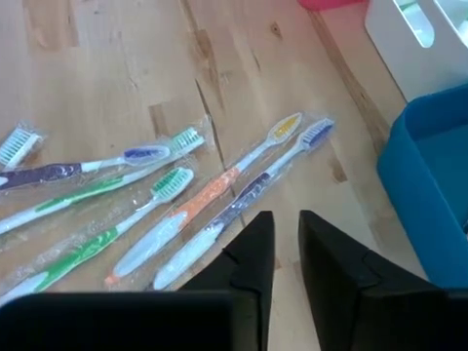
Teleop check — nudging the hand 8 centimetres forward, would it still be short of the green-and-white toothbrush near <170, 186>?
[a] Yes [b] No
a
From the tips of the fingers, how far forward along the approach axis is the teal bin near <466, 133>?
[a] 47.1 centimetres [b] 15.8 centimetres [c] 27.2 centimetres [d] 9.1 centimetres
b
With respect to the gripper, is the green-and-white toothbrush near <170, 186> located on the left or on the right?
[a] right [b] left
b
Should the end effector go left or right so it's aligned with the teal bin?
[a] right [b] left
a
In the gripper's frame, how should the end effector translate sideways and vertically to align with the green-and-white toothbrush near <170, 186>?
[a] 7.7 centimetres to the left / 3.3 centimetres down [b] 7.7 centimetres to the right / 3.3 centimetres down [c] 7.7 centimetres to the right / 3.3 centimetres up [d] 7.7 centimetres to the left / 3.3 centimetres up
a
